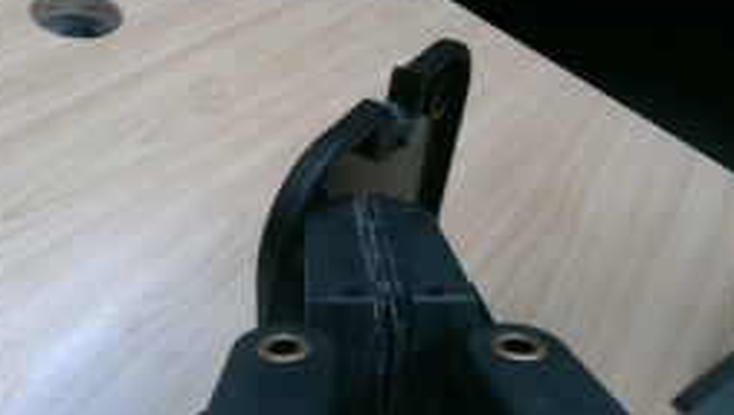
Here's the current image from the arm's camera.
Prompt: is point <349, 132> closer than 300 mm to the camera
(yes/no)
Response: yes

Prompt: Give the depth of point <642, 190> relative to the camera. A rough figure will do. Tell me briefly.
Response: Point <642, 190> has a depth from the camera of 42 cm.

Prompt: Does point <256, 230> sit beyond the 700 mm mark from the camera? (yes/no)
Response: no

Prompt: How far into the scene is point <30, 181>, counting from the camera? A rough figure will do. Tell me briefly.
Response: In camera coordinates, point <30, 181> has a depth of 27 cm.

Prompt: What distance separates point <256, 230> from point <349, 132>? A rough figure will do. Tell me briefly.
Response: Taking depth into account, point <256, 230> and point <349, 132> are 18 cm apart.

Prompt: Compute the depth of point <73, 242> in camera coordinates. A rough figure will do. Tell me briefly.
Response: The estimated depth of point <73, 242> from the camera is 26 cm.

